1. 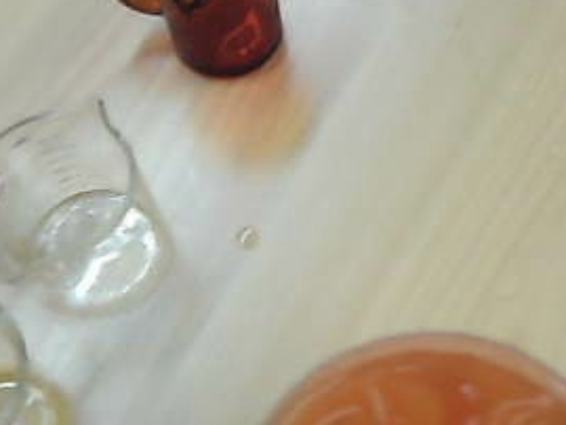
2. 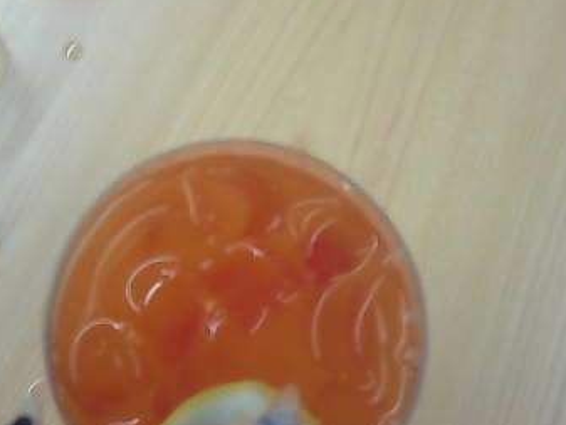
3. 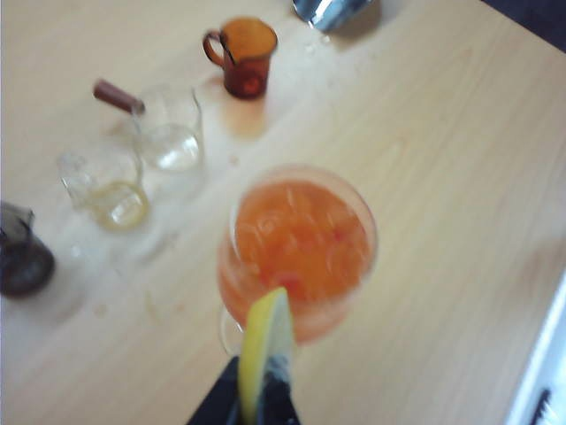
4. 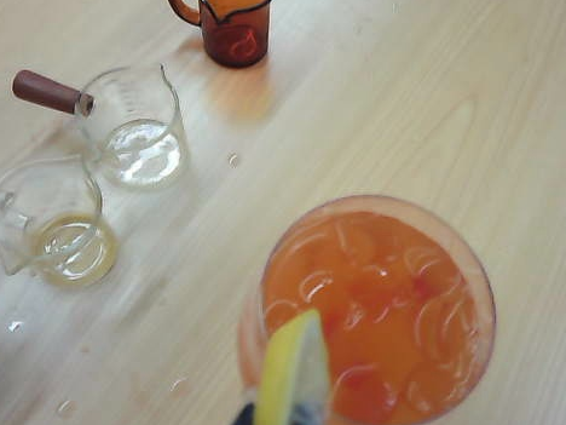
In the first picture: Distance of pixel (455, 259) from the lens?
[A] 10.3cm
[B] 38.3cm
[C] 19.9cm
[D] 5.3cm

B

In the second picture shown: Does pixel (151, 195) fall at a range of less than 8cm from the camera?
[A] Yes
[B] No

B

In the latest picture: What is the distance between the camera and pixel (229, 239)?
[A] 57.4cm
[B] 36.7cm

B

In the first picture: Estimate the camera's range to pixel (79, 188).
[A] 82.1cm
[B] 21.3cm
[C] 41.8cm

C

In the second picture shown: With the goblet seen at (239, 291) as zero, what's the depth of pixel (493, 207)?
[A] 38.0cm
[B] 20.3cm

B

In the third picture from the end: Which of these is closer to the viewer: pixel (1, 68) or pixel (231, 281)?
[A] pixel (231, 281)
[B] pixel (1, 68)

A

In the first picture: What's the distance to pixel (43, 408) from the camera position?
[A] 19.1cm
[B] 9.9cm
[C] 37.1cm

C

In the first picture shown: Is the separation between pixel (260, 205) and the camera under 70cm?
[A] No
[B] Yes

B

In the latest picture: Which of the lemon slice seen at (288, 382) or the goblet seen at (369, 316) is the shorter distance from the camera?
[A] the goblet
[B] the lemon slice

B

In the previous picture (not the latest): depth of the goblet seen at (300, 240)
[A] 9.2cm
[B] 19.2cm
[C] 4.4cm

B

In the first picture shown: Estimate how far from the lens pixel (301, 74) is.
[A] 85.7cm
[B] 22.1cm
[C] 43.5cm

C

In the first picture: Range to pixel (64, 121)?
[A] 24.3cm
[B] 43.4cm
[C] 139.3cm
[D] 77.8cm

B

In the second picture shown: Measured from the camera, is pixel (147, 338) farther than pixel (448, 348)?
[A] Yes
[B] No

B

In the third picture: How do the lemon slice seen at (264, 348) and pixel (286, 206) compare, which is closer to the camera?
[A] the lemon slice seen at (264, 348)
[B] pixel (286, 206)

A

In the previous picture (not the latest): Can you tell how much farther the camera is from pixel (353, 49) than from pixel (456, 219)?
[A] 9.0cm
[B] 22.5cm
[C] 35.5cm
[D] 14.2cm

A

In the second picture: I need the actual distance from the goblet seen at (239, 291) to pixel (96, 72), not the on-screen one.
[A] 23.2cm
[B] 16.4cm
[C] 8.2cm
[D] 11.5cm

A

